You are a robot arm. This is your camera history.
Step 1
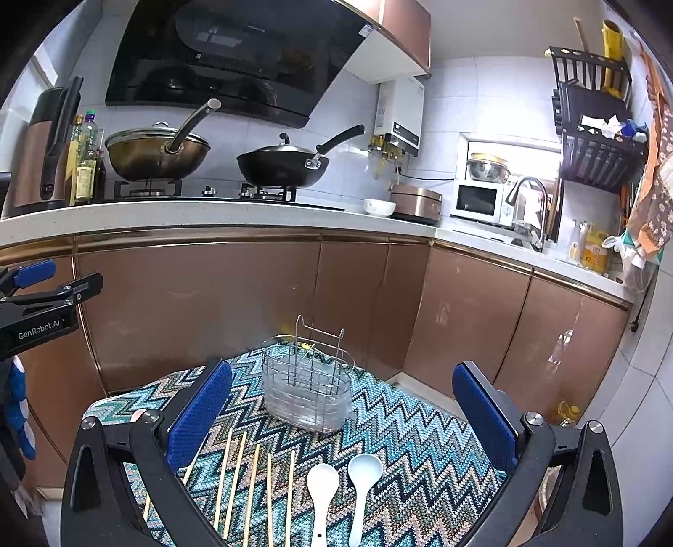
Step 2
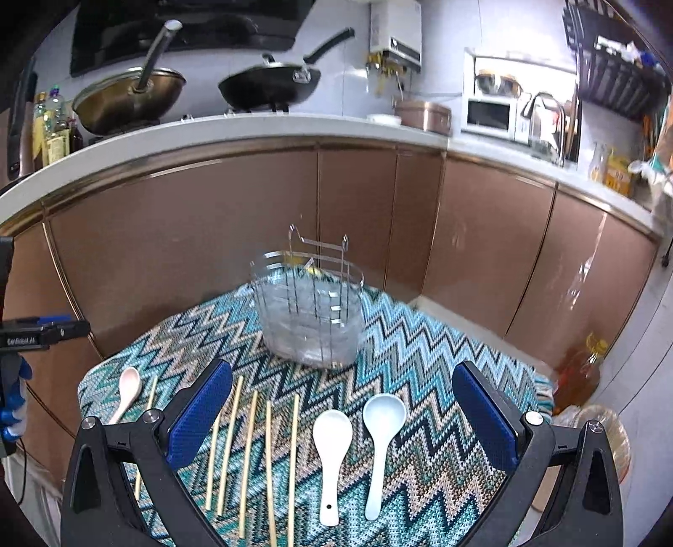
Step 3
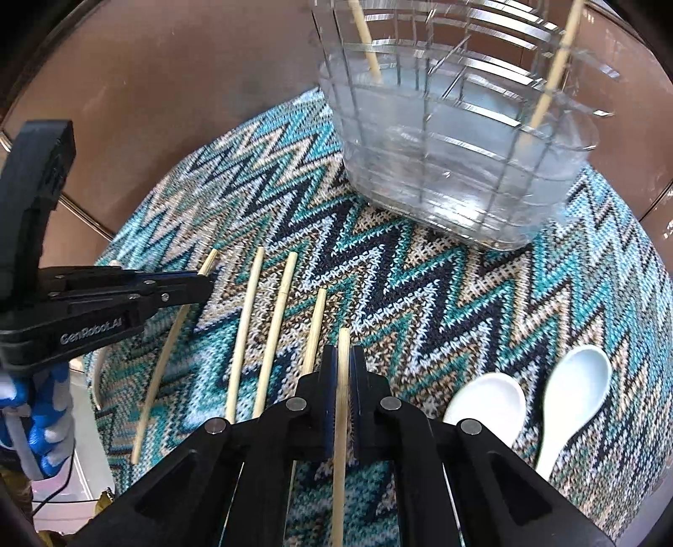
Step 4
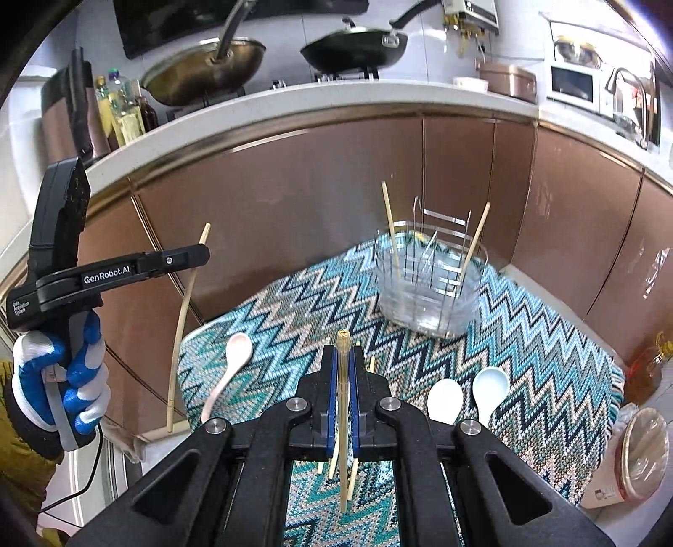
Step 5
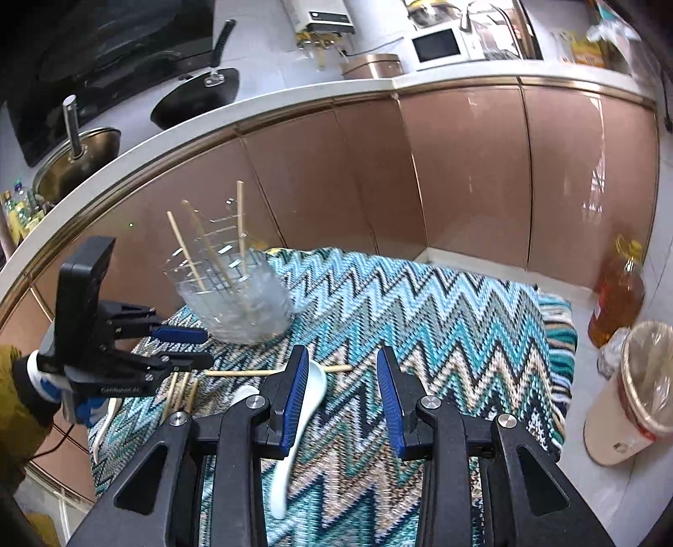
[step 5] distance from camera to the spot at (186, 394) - 26.9 centimetres.
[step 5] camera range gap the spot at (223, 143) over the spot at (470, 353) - 23.3 centimetres.
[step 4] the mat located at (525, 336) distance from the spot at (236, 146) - 54.3 centimetres.
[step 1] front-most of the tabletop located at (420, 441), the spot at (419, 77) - The tabletop located at (420, 441).
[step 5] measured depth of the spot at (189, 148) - 40.2 centimetres.
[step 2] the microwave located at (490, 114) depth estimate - 100.2 centimetres.
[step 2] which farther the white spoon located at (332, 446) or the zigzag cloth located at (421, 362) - The zigzag cloth.
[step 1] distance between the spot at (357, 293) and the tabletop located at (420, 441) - 50.4 centimetres.
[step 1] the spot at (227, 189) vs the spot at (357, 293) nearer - The spot at (357, 293).
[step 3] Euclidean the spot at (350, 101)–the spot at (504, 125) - 7.0 centimetres.
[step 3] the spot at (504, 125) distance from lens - 6.9 centimetres.
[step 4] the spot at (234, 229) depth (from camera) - 42.0 centimetres.
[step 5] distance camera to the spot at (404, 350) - 24.2 centimetres.
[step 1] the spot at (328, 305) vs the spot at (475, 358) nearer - The spot at (328, 305).
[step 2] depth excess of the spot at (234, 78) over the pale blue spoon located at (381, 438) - 23.8 centimetres.
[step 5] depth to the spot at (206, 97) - 51.5 centimetres.
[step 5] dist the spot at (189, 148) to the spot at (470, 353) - 57.7 centimetres.
